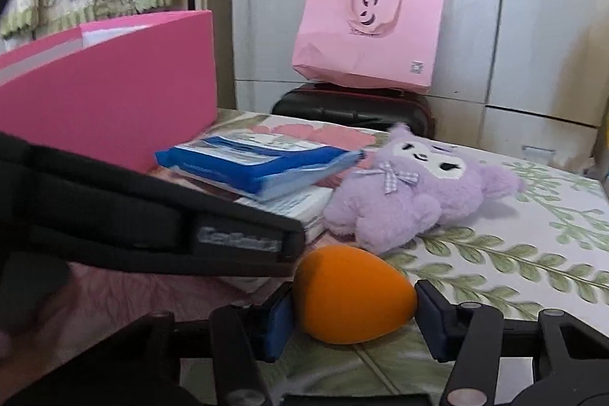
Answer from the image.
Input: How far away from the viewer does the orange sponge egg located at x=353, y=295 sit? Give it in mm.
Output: about 122 mm
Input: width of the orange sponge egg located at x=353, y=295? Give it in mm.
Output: about 40 mm
